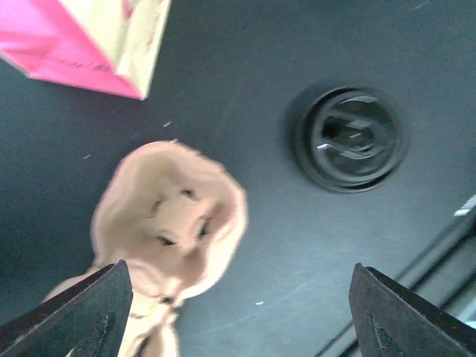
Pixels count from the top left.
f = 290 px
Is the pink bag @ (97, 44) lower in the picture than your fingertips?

No.

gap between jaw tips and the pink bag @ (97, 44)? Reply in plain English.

Measured from the fingertips, the pink bag is 16.7 cm away.

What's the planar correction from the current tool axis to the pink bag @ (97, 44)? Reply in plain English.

The sideways and vertical offset from the gripper's axis to the pink bag @ (97, 44) is 8.9 cm to the left and 7.0 cm up.

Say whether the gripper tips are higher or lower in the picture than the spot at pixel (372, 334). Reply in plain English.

The gripper tips are higher in the picture.

